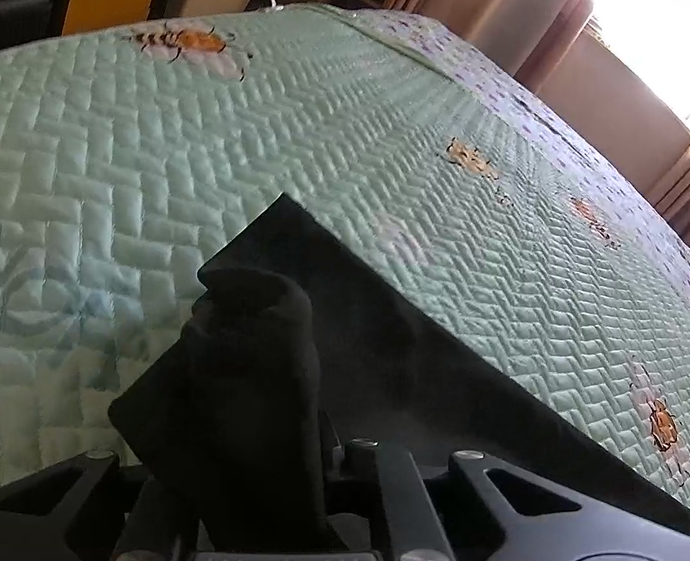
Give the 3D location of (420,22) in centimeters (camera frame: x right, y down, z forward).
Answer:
(22.1, -69.2, 115.6)

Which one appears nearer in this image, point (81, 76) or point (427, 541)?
point (427, 541)

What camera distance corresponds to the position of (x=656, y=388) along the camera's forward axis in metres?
0.429

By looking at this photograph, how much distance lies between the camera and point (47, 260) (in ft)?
0.547

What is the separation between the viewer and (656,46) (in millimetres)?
1891

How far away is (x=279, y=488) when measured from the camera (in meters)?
0.075

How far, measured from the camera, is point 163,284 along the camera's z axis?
0.641 ft

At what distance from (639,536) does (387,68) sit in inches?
25.85

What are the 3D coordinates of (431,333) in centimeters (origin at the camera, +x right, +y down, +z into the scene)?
(4.0, 2.4, 21.8)

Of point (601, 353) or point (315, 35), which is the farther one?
point (315, 35)

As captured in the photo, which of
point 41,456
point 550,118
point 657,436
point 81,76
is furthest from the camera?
point 550,118

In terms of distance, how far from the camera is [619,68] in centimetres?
196.1

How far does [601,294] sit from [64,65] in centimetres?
55.4

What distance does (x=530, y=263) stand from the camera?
432 mm

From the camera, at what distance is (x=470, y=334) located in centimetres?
29.3

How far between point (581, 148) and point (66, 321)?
53.58 inches

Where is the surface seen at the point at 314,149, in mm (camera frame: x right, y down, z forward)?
(-22, -98, 352)

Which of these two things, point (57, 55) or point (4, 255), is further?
point (57, 55)

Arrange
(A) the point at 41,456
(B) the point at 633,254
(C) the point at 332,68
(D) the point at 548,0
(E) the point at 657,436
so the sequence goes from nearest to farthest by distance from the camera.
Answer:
1. (A) the point at 41,456
2. (E) the point at 657,436
3. (C) the point at 332,68
4. (B) the point at 633,254
5. (D) the point at 548,0

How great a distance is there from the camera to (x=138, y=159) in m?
0.235

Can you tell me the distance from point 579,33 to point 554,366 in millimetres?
2234

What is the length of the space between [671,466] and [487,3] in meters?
2.110

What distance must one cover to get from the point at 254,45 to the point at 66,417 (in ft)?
1.332
